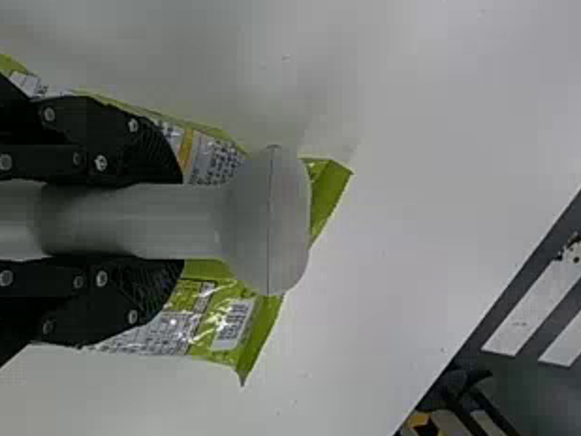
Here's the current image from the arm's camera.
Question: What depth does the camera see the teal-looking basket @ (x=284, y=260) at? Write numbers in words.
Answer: Not found

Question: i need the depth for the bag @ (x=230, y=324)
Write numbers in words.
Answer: Ten inches

